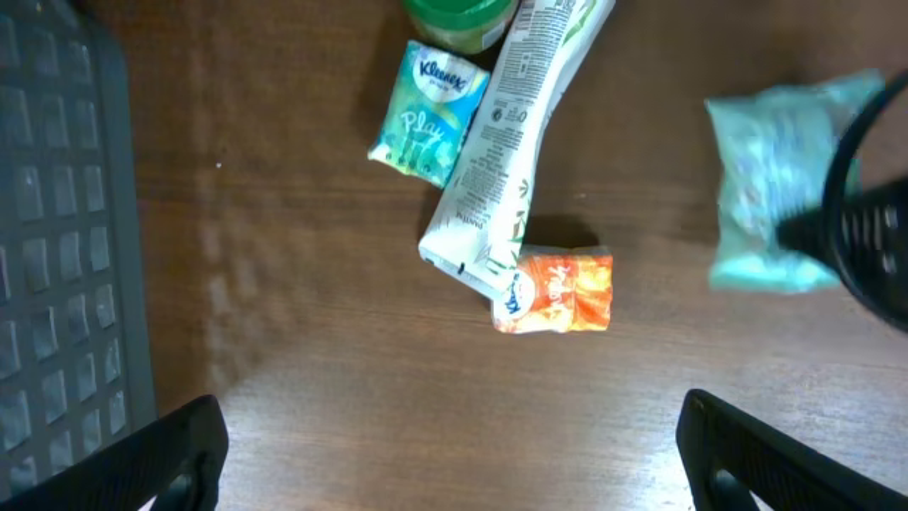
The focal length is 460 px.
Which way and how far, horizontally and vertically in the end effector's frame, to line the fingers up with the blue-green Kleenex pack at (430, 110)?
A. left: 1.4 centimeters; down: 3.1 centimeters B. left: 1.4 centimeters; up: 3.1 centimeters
B.
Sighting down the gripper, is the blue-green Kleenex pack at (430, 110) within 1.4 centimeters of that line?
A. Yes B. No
B.
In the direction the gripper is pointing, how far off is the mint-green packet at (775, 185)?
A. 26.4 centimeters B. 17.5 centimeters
B.
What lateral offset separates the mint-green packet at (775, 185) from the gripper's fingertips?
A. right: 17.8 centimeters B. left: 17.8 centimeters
A.
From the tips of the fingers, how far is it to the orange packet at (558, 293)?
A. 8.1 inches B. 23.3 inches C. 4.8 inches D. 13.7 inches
A.
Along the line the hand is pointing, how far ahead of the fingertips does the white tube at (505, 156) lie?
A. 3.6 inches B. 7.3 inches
B.
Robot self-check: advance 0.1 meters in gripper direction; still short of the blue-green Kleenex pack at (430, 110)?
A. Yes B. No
A.
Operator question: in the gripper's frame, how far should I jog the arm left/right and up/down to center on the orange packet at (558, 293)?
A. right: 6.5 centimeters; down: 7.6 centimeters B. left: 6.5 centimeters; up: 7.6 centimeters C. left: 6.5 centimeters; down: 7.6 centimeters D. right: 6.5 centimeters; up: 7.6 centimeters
A.
